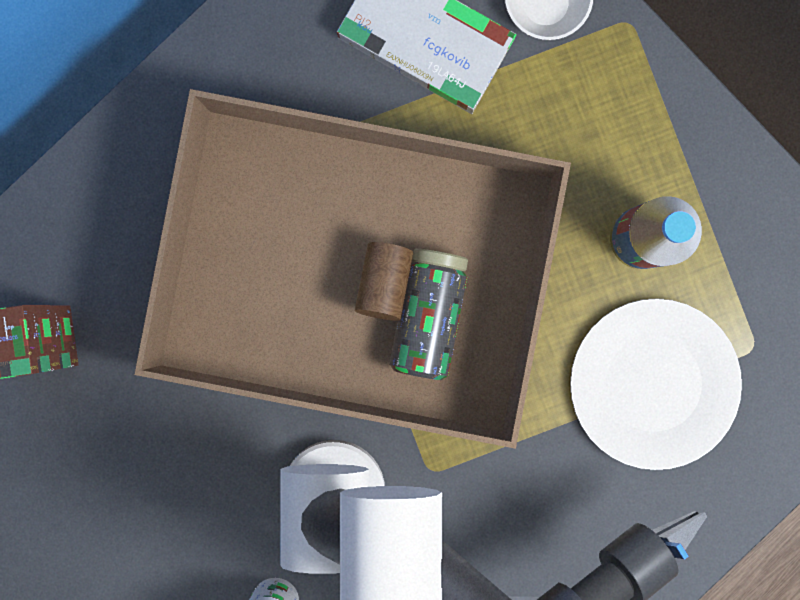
what is distance of the bottle seen at column 656, row 233 to the camera Answer: About 1.33 m
From the camera, how far is the cylinder seen at column 384, row 281? Answer: About 1.43 m
Estimate the real-world distance between the cylinder seen at column 384, row 281 and the box seen at column 36, row 339. Answer: About 0.36 m
Of the two, the spot at column 138, row 40 and the spot at column 364, row 465, which is closest to the camera? Answer: The spot at column 364, row 465
how far apart the spot at column 46, row 331 and the bottle seen at column 656, row 233 Answer: About 0.63 m
Give me the depth of the box seen at column 36, row 339. Answer: About 1.35 m
From the spot at column 776, row 465, how far is the spot at column 138, row 40? Answer: About 0.93 m
